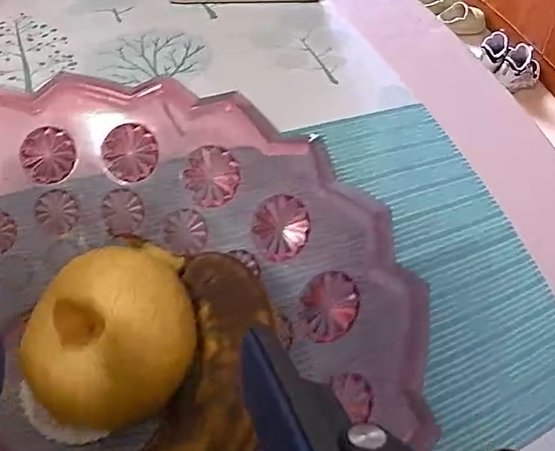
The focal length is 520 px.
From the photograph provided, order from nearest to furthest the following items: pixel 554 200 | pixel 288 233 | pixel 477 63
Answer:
pixel 288 233
pixel 554 200
pixel 477 63

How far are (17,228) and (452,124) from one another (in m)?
0.29

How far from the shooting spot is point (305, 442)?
0.08 metres

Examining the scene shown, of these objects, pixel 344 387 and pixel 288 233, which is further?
pixel 288 233

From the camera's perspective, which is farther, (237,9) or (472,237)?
(237,9)

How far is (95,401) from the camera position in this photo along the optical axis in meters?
0.16

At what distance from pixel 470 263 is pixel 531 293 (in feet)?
0.14

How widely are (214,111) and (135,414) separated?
0.14m

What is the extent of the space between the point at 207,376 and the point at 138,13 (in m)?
0.34

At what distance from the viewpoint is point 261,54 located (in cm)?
37.9

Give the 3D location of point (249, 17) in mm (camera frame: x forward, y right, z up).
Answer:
(410, -17, 173)

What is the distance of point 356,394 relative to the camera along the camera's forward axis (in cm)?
18.1

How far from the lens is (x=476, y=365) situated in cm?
24.7

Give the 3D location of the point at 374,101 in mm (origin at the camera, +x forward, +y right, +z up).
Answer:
(359, 72, 86)

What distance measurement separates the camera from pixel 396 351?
0.18 meters

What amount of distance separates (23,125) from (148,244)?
0.292 ft

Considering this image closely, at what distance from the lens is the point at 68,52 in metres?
0.36

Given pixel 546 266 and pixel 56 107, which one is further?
pixel 546 266

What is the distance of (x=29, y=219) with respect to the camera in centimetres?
23.8

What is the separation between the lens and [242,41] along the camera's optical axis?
38.7cm

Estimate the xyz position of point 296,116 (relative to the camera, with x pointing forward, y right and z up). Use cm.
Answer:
(33.9, 1.4, 7.1)

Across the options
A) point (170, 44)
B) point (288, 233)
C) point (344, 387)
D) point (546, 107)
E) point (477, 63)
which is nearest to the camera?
point (344, 387)

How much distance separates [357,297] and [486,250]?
131 millimetres
